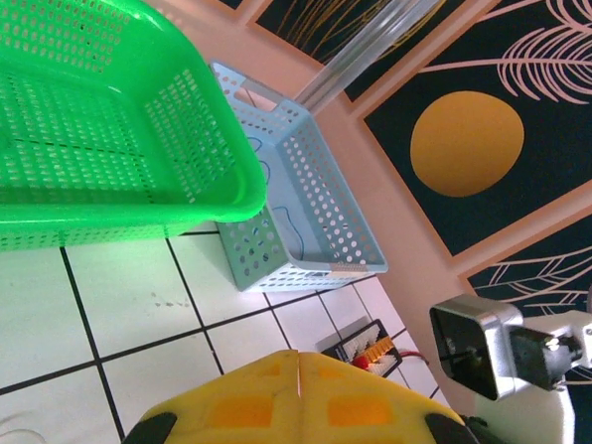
The point at (467, 236): how much farther than the point at (340, 300) (centimetres)? Around 11.4 centimeters deeper.
Could you tell me how far apart the point at (283, 371) and the point at (340, 300) really are (centimetres)? roughly 48.3 centimeters
Find the real distance, not the image one, between the point at (467, 236) and the point at (204, 313). Report lengths in centimetres. Approximately 48.3 centimeters.
Identify the one closer to the camera: the point at (233, 394) or the point at (204, 313). The point at (233, 394).
How far does the camera sit from the point at (283, 371) (centimetres)? Approximately 7.9 centimeters.
Can you tell how far the point at (241, 143) is from the camera (centimetres)? Roughly 39.1 centimeters from the viewpoint.
